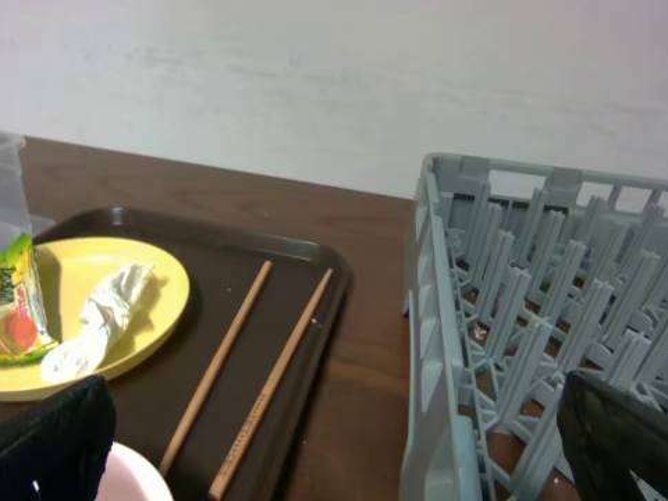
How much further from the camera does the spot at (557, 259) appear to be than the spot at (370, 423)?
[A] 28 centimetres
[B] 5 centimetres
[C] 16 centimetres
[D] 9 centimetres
[C] 16 centimetres
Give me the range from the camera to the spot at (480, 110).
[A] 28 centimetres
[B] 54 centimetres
[B] 54 centimetres
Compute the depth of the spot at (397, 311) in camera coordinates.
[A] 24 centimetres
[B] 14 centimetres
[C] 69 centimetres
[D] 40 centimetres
[D] 40 centimetres
